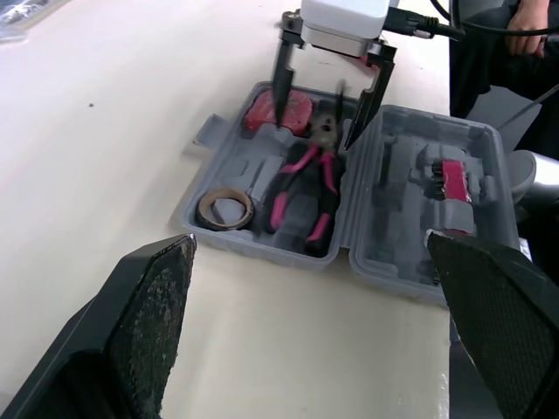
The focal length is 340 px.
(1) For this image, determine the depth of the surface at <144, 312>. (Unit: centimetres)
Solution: approximately 6.6 cm
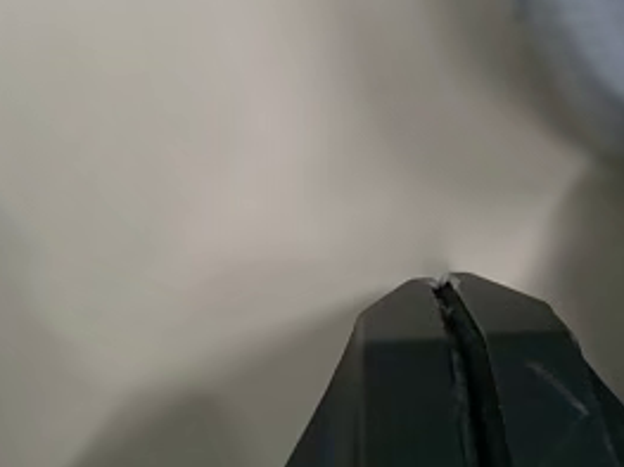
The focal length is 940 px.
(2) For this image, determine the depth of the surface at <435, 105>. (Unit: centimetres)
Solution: approximately 11.2 cm
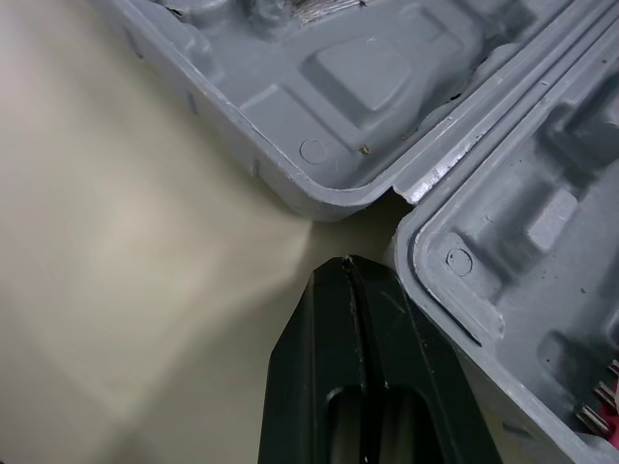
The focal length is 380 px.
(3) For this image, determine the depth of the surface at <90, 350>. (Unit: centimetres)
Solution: approximately 8.2 cm
